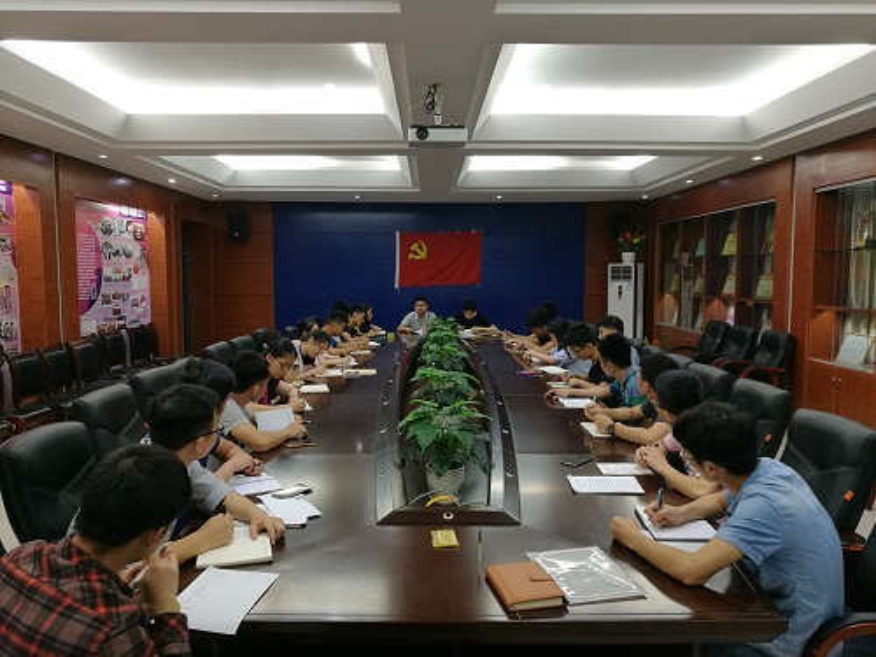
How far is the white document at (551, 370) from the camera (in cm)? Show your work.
Endpoints: (534, 368), (568, 370)
Physical span ≈ 28.5 cm
Apparent span = √((568 − 534)² + (370 − 368)²) = 34 px
Focal length ≈ 680 px
Depth = focal length × physical span / apparent span = 680 × 28.5 / 34 = 570.0 cm
